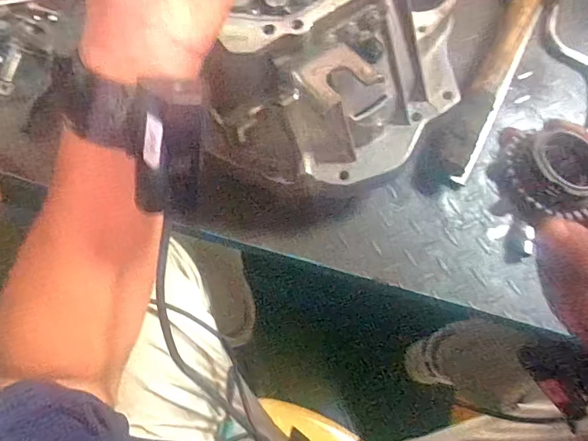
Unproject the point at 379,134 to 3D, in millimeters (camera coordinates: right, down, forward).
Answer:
(85, -86, 446)

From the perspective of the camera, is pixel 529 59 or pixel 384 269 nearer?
pixel 384 269

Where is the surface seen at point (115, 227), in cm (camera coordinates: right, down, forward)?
(-10.6, 0.4, 26.1)

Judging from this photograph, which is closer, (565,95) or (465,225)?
(465,225)

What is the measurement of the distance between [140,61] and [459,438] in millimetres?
480

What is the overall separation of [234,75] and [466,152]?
292 millimetres

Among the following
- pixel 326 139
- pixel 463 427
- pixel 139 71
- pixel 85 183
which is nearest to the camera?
pixel 139 71

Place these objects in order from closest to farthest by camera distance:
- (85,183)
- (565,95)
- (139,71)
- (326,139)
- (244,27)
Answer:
(139,71) < (85,183) < (244,27) < (326,139) < (565,95)

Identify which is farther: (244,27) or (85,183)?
(244,27)

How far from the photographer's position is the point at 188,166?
0.471 m

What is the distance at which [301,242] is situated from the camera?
1.667 ft

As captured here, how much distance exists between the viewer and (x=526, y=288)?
1.588ft

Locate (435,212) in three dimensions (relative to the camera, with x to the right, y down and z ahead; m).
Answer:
(0.163, -0.009, 0.515)

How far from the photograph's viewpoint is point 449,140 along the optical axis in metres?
0.494

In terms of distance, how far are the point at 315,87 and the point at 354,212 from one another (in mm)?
234

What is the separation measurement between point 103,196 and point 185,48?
96 mm

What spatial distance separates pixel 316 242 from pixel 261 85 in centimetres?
22.3

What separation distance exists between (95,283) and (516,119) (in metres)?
0.515

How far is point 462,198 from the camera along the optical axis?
0.513 metres

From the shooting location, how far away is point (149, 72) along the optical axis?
22.3 centimetres

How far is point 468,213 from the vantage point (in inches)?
19.97

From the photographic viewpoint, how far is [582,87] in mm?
546

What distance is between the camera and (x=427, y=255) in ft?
1.660
